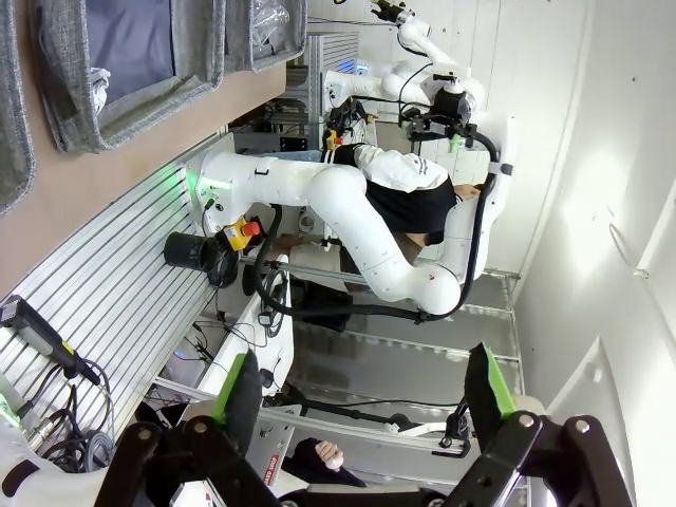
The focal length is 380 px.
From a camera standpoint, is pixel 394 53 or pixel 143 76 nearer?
pixel 143 76

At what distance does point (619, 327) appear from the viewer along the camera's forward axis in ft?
5.998

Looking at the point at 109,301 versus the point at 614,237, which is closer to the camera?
the point at 109,301

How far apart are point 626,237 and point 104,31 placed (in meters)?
2.566

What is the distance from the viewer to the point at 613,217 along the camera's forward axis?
209.8 cm

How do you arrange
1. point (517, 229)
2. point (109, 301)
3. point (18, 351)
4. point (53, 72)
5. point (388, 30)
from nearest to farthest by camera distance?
point (53, 72) < point (18, 351) < point (109, 301) < point (388, 30) < point (517, 229)

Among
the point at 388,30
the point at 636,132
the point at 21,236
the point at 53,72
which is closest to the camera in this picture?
the point at 53,72

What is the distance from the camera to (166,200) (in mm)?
785

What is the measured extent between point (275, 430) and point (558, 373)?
7.779 feet

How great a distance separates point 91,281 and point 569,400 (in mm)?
2828

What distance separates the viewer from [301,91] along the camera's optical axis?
6.148ft

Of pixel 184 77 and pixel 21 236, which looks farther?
pixel 184 77

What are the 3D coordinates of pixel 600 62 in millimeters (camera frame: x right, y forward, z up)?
(2105, 2301, 1597)

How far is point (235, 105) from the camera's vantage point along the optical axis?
716 millimetres

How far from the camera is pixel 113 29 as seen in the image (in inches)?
13.58

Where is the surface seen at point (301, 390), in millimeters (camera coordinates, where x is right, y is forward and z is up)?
(-318, 2906, -1040)

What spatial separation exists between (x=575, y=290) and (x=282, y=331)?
230.1 centimetres

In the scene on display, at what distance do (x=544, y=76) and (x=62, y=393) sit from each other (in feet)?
12.243

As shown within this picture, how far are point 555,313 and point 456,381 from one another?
101.2cm

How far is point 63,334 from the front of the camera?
0.524 m

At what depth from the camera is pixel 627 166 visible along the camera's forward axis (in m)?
1.930

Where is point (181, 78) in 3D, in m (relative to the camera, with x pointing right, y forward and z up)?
(-0.245, 0.503, 0.275)

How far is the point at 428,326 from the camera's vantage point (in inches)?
135.95
